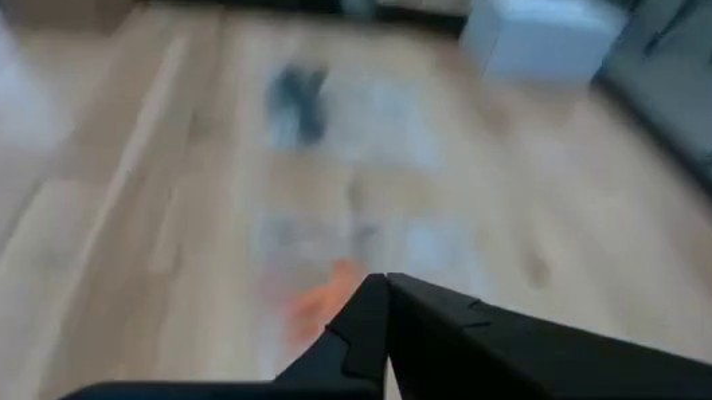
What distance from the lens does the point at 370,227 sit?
0.978ft

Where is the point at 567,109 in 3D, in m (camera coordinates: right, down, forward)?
(0.217, -0.093, 0.455)

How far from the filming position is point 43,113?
1.040 feet

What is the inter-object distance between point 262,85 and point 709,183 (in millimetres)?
422

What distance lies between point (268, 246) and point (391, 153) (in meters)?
0.137

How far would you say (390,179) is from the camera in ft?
1.100

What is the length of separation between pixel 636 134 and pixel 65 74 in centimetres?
53.3

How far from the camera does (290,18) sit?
0.492m

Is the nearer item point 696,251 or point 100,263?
point 100,263

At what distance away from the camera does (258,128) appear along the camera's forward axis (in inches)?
13.75

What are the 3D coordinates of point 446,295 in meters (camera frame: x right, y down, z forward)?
(0.017, 0.018, 0.082)

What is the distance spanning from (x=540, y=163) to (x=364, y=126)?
15.6cm

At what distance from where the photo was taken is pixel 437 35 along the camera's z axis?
52.2cm

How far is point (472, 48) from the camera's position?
51.9 centimetres

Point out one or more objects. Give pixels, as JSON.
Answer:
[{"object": "orange bands", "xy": [328, 294]}, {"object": "black bands", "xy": [300, 93]}]

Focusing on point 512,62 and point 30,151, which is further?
point 512,62

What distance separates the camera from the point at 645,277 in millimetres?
312

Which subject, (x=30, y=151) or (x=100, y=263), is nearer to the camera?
(x=100, y=263)
